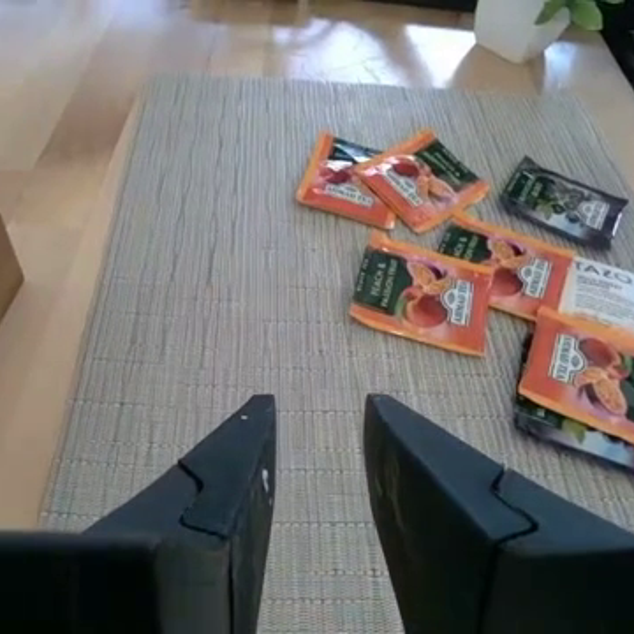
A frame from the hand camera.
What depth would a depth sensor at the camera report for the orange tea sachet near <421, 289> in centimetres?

31.6

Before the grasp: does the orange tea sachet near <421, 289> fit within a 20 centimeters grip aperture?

yes

